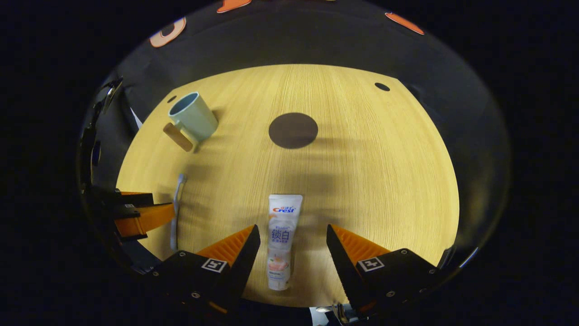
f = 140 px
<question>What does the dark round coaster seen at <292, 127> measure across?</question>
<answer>8.7 cm.</answer>
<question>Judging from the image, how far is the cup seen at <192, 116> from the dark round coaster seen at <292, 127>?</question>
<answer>18.1 cm.</answer>
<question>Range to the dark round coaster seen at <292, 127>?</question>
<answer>25.0 cm.</answer>
